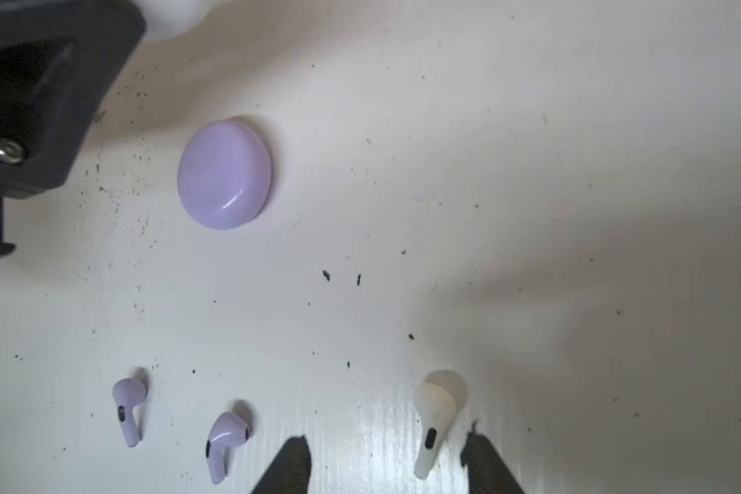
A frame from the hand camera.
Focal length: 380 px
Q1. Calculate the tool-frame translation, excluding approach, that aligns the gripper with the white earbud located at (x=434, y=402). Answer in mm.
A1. right: 19 mm; down: 23 mm

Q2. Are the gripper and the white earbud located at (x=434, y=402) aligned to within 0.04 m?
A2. yes

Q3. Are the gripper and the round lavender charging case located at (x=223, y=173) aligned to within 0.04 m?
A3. no

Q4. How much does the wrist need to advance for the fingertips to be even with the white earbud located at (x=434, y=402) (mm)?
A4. about 36 mm

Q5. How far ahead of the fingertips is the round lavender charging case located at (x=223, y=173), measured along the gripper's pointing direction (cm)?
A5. about 10.6 cm

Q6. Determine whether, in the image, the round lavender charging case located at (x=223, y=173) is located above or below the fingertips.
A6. above

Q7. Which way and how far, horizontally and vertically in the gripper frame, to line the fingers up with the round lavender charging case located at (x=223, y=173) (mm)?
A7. left: 71 mm; up: 35 mm

